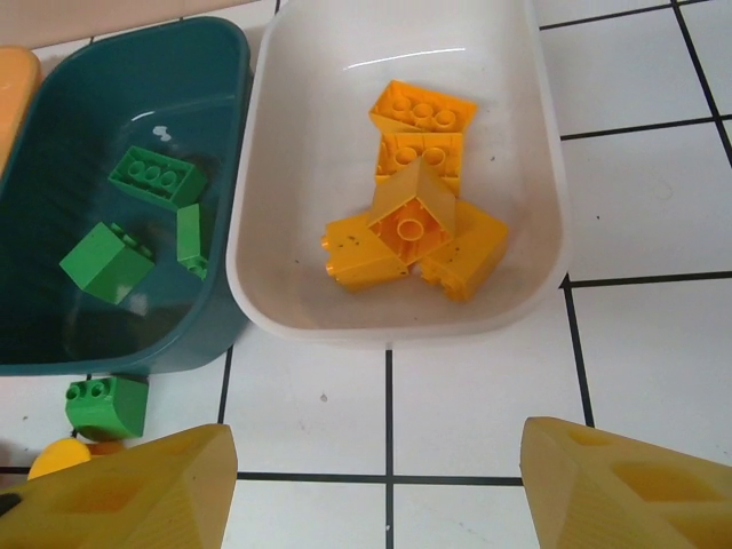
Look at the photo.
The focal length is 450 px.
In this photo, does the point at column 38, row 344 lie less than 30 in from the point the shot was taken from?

Yes

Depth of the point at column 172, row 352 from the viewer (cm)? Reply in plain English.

From where the picture was taken, the point at column 172, row 352 is about 22.2 cm away.

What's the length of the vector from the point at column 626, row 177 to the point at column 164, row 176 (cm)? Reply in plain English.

The distance from the point at column 626, row 177 to the point at column 164, row 176 is 30.0 cm.

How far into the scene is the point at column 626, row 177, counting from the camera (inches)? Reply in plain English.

Along the camera's viewing axis, the point at column 626, row 177 is 10.5 in out.

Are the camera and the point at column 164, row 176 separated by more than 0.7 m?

No

